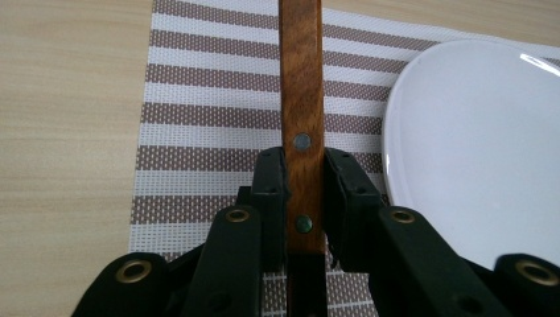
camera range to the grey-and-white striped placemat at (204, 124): 13 cm
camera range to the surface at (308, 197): 9 cm
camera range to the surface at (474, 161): 16 cm
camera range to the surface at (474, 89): 18 cm
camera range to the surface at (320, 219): 9 cm
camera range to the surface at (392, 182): 13 cm
